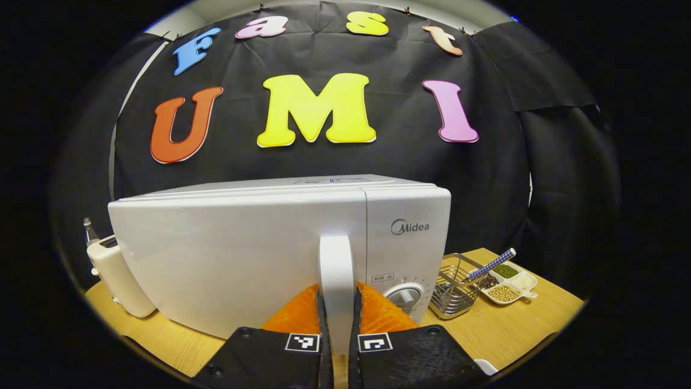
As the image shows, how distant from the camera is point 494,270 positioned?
11.82 inches

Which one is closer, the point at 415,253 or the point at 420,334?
the point at 420,334

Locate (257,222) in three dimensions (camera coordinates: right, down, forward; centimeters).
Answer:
(-6.1, 2.2, 12.2)

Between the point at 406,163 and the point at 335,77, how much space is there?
1.250 feet

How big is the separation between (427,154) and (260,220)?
0.543m

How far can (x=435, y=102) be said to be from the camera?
0.533m

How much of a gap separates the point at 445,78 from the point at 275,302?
0.852 meters

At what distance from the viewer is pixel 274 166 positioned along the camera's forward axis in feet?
1.613

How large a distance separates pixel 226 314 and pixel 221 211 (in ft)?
0.429

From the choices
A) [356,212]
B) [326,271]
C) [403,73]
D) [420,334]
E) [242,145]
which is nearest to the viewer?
[420,334]

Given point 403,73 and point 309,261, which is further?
point 403,73

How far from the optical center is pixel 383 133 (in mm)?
526

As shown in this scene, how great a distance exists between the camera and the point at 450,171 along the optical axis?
0.546 m

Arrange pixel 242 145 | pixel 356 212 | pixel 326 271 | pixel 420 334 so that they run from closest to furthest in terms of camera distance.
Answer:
pixel 420 334 → pixel 326 271 → pixel 356 212 → pixel 242 145

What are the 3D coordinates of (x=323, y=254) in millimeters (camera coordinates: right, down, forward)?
(-14, 43, 115)

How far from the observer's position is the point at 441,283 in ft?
0.926

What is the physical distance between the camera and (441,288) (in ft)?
0.857

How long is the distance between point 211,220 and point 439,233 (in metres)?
0.180

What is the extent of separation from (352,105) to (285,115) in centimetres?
19.9

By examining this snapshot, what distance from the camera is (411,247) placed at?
0.453ft

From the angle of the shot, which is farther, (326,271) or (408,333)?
(326,271)

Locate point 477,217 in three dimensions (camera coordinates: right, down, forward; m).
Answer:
(0.470, 0.087, 0.561)

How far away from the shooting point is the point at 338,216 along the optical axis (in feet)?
0.418
